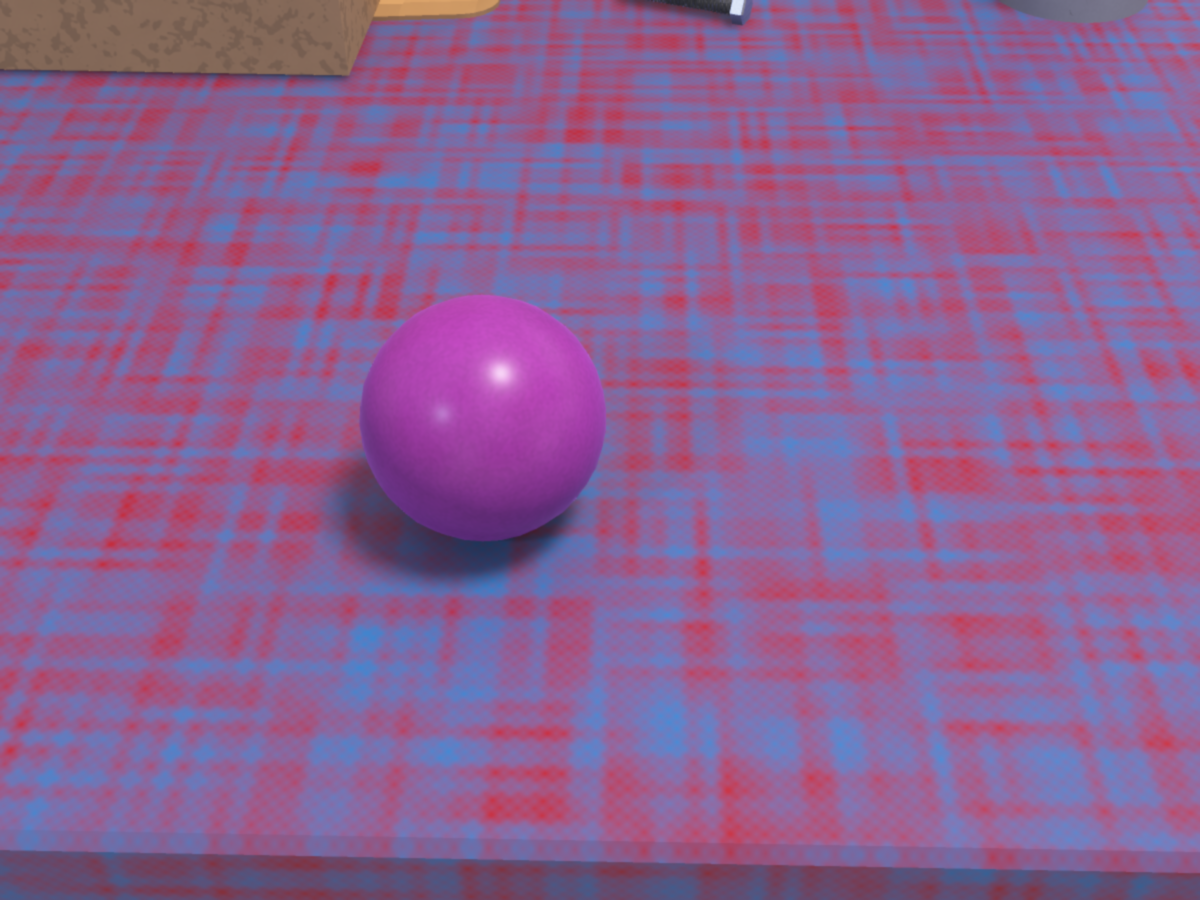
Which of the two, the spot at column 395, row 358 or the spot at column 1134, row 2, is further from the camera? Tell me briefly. The spot at column 1134, row 2 is the farther one.
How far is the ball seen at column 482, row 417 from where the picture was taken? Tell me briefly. It's 21.0 cm away.
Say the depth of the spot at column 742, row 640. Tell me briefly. Somewhere near 21.9 cm.
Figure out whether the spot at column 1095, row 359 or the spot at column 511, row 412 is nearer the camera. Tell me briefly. The spot at column 511, row 412 is closer to the camera.
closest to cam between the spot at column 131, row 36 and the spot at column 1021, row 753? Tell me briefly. That's the spot at column 1021, row 753.
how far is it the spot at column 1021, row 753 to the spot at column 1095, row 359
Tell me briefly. The distance is about 9.9 cm.
